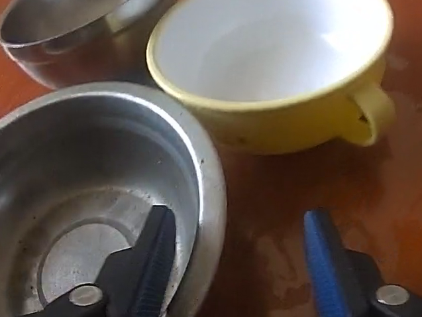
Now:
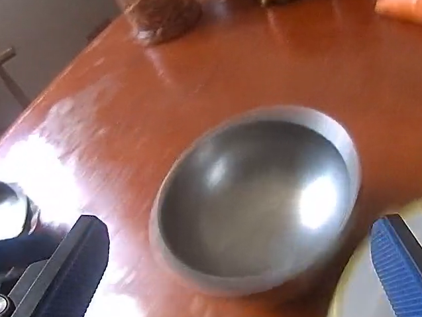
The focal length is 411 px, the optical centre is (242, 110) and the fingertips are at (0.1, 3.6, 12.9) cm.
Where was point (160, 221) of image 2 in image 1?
[2, 31]
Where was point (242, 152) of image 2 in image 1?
out of view
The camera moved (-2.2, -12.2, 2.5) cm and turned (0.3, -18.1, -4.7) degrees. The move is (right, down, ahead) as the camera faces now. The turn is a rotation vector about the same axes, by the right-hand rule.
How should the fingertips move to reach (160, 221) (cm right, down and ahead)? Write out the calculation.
Same point in image 1: (2, 31)
Lens distortion: too large to triangulate
Depth: about 22.6 cm
Right of the camera: about -4.7 cm
Down from the camera: about 6.4 cm
From the fingertips = (right, down, depth) - fingertips = (-4.7, 6.4, 22.6) - (0.1, 3.6, 12.9) = (-4.8, 2.8, 9.7) cm
Between the fingers? no
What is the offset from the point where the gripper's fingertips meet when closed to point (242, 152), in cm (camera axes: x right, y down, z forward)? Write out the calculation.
Same point in image 1: out of view, so can't triangulate
Depth: about 26.4 cm
Right of the camera = (x - centre x) * depth / focal length = (242 - 242) * 26.4 / 411 = 0.0 cm
Down from the camera = (y - centre y) * depth / focal length = (152 - 110) * 26.4 / 411 = 2.7 cm
From the fingertips = (right, down, depth) - fingertips = (0.0, 2.7, 26.4) - (0.1, 3.6, 12.9) = (-0.1, -0.9, 13.5) cm
Between the fingers? no
